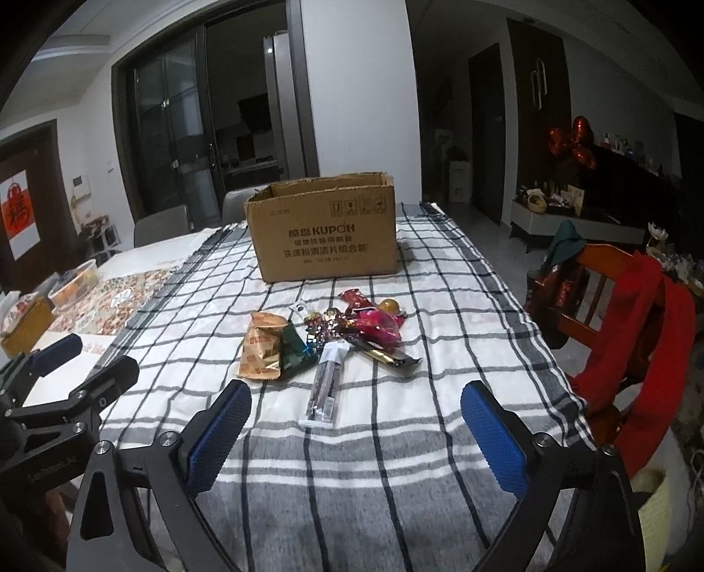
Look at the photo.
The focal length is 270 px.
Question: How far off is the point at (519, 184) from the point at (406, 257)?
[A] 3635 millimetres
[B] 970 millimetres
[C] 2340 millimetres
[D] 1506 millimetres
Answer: C

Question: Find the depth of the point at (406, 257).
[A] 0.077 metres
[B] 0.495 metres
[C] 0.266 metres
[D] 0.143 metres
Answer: B

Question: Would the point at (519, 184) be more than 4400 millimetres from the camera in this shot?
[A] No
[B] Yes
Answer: A

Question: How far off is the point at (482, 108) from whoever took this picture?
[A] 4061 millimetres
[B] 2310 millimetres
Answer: B

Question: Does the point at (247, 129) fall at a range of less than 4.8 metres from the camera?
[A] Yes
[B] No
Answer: A

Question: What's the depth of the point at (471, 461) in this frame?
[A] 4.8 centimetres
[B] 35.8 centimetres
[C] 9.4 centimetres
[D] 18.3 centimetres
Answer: D

